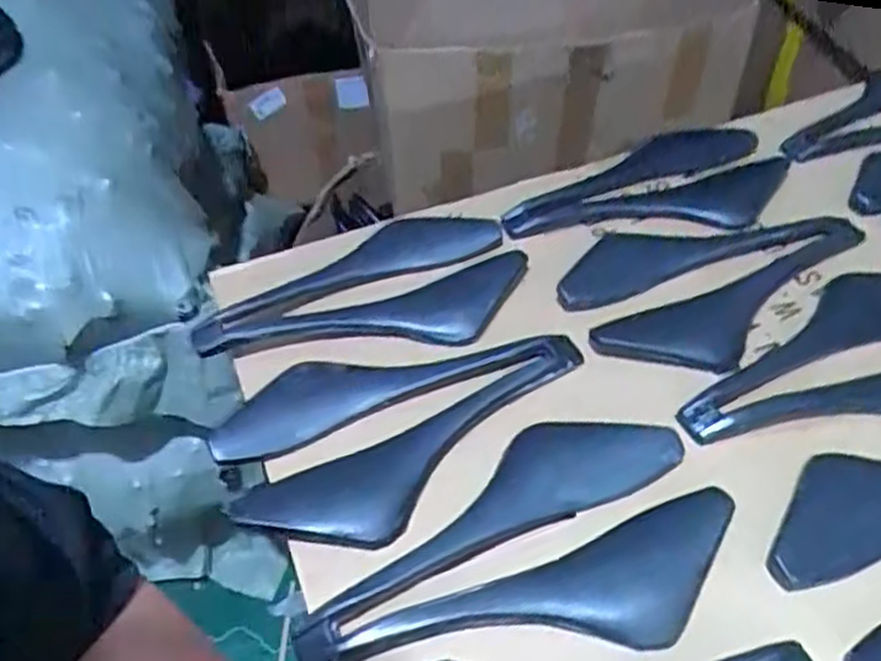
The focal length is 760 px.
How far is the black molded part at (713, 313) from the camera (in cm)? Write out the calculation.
Edges: (572, 267), (858, 244)
Actual span ≈ 18.6 cm
Span in the image = √((858 - 572)² + (267 - 244)²) = 287 px
Distance = focal length × actual span / span in the image = 760 × 18.6 / 287 = 49.3 cm
